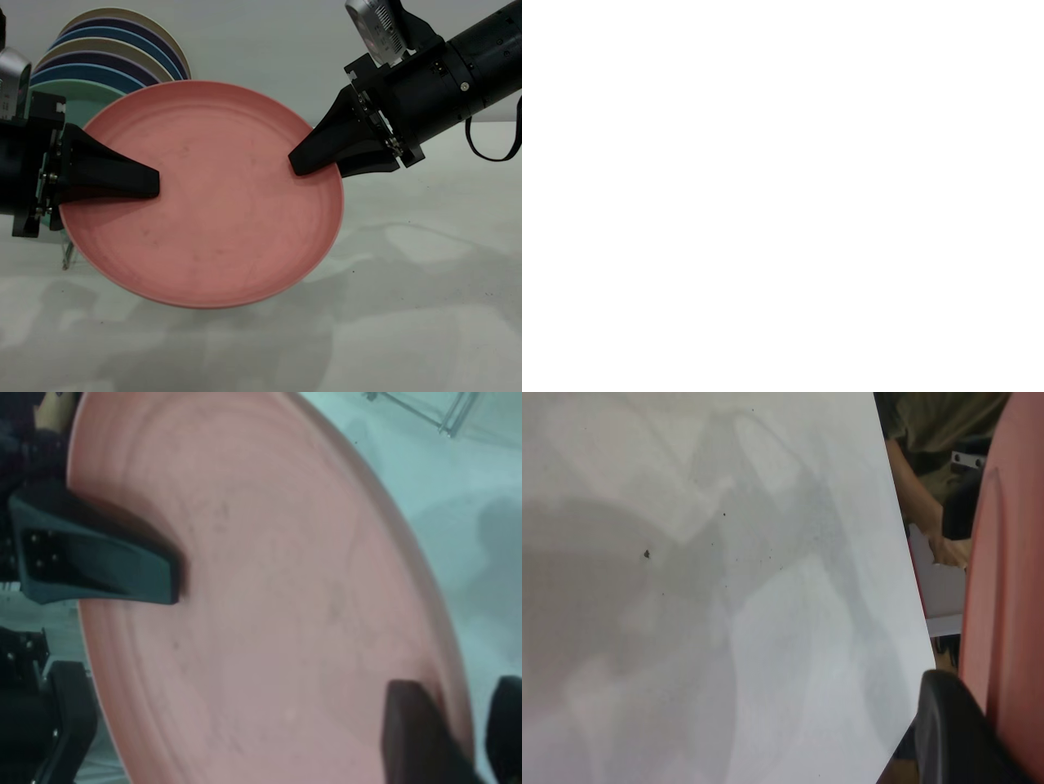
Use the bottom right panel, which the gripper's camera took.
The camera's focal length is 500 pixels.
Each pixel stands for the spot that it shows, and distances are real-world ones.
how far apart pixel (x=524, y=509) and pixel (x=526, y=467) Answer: 1.1 cm
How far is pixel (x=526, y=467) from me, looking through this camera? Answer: 13.0 cm
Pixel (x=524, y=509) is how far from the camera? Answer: 12.9 cm
